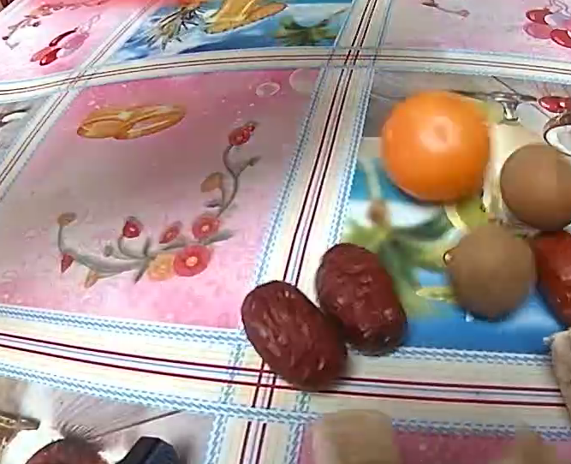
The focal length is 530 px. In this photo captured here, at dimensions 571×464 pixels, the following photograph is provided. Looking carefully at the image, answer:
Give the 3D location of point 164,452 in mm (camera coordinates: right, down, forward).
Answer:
(-28, 46, 106)

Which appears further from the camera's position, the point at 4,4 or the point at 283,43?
the point at 4,4

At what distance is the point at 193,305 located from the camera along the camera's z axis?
0.14m

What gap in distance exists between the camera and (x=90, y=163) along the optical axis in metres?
0.20

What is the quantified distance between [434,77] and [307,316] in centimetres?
12.9

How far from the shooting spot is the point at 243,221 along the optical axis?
0.539 feet

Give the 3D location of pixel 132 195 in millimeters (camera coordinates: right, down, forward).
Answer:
(-55, -14, 183)

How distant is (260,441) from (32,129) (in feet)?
0.64

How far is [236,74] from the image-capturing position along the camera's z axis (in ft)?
0.74

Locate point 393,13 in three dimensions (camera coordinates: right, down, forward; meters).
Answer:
(0.050, -0.113, 0.251)

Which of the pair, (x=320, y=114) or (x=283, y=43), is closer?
(x=320, y=114)

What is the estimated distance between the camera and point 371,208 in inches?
6.24

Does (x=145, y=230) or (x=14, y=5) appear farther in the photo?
(x=14, y=5)

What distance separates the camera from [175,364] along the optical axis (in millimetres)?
133

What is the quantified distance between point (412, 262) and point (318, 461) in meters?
0.07

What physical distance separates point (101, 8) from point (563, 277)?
0.34m

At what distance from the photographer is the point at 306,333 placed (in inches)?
4.58

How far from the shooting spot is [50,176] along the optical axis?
203mm

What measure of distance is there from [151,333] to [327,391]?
53 mm

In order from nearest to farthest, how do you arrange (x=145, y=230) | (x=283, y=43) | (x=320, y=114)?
(x=145, y=230) → (x=320, y=114) → (x=283, y=43)

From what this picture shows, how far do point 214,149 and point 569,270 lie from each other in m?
0.13

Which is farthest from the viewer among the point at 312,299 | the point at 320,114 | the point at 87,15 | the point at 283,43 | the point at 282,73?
the point at 87,15

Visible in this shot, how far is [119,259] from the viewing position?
163 mm
